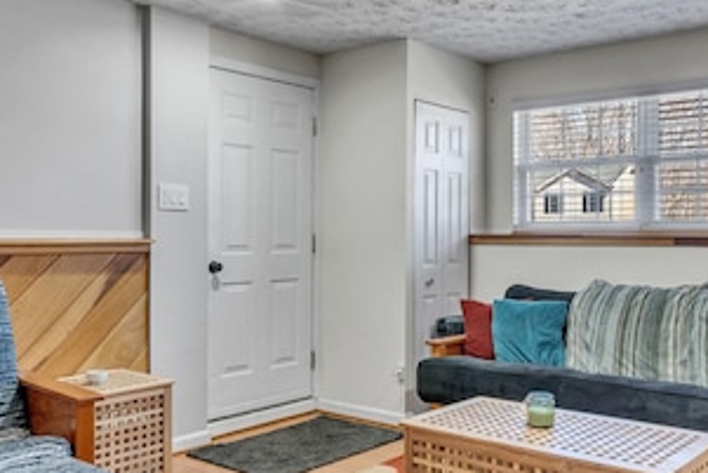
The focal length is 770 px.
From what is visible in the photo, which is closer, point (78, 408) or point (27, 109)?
point (78, 408)

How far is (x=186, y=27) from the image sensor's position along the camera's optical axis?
4127mm

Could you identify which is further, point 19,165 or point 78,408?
point 19,165

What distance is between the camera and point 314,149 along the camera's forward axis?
193 inches

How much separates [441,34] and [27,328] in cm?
256

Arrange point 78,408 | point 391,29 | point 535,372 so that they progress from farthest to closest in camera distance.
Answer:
point 391,29
point 535,372
point 78,408

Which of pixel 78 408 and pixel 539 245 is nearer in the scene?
pixel 78 408

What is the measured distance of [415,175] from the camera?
4.48m

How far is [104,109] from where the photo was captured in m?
3.88

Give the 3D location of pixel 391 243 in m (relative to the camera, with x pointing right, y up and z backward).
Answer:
(0.23, -0.04, -4.51)

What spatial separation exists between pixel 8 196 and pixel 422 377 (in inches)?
81.1

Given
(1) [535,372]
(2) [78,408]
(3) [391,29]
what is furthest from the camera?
(3) [391,29]

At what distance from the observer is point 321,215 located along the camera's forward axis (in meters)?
4.91

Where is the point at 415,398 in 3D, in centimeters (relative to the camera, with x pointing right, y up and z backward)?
(37, -94, -449)

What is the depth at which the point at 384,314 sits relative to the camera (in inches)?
180

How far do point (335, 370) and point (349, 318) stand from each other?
1.15 ft

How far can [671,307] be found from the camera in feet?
11.6

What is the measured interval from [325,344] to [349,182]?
1.03m

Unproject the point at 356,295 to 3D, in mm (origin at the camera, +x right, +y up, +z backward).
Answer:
(32, -354, -4715)

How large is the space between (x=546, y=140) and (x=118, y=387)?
9.41 feet

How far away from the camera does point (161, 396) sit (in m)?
3.48

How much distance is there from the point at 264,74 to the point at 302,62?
0.32m

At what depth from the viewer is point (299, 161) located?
485 cm
